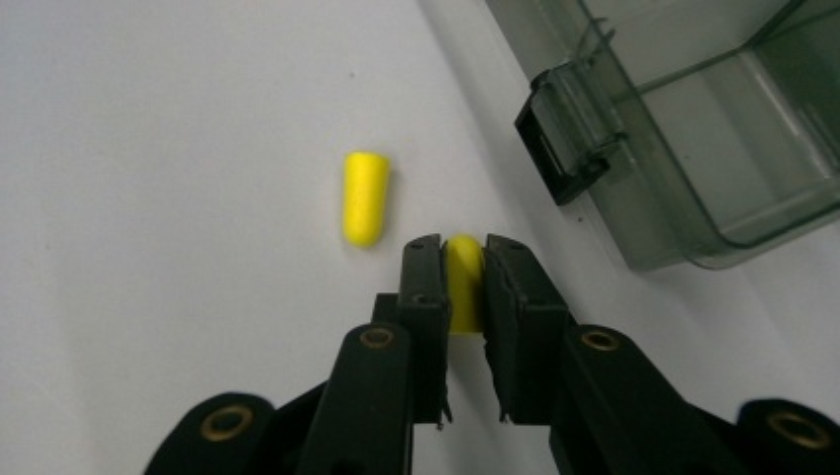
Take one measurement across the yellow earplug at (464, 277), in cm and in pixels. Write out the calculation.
Actual size: about 2.0 cm
Endpoints: (464, 234), (464, 333)
Apparent size = 333 - 234 = 99 px
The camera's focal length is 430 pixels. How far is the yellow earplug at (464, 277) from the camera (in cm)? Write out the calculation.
Depth = focal length * actual size / apparent size = 430 * 2.0 / 99 = 8.7 cm
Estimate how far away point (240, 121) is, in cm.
13.1
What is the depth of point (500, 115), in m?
0.126
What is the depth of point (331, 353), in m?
0.115
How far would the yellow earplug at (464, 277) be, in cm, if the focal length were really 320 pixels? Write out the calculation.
Depth = focal length * actual size / apparent size = 320 * 2.0 / 99 = 6.5 cm
